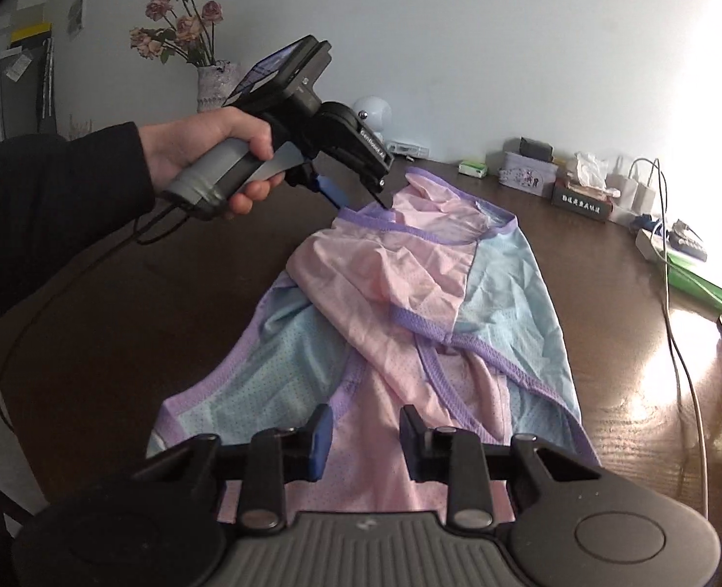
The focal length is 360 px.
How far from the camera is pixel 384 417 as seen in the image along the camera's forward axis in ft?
0.56

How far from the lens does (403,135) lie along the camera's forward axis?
751mm

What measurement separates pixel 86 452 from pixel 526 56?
0.82 meters

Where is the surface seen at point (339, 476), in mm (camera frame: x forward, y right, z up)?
(150, -10, -83)

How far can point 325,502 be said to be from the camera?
0.14 meters

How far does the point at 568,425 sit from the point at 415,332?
106 mm

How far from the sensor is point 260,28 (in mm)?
772

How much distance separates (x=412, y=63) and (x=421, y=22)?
100mm

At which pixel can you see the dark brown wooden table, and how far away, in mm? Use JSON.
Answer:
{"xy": [126, 316], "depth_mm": 246}

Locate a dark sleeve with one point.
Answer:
(53, 209)

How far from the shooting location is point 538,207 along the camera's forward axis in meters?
0.52

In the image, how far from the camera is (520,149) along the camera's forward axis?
59.0 cm

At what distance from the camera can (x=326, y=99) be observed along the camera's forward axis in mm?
796

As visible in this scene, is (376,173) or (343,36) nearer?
(376,173)

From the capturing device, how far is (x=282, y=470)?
0.07 metres

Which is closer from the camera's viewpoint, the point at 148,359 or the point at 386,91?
the point at 148,359

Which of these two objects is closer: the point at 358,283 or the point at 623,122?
the point at 358,283

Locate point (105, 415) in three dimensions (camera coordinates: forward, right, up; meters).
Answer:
(0.167, -0.153, -0.068)

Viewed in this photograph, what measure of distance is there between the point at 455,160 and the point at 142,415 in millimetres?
727
